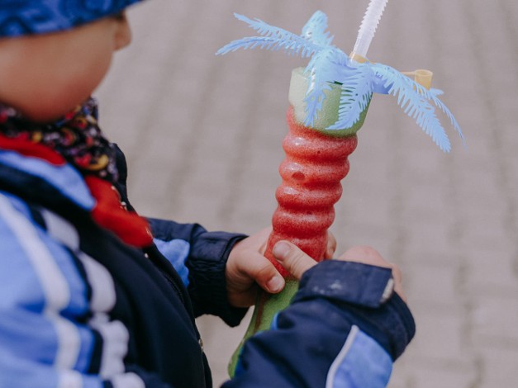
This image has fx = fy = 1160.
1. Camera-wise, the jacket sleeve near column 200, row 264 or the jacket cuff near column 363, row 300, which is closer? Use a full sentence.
Between the jacket sleeve near column 200, row 264 and the jacket cuff near column 363, row 300, the one more in the foreground is the jacket cuff.
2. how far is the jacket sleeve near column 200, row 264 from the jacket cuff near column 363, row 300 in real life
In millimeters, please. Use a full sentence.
Going straight from the jacket cuff near column 363, row 300 to the jacket sleeve near column 200, row 264 covers 233 mm.
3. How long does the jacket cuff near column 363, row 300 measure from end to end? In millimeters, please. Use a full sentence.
In real life, the jacket cuff near column 363, row 300 is about 85 mm long.
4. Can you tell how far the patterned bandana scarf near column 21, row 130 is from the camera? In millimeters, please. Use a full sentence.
Seen from the camera, the patterned bandana scarf near column 21, row 130 lies at a depth of 694 mm.
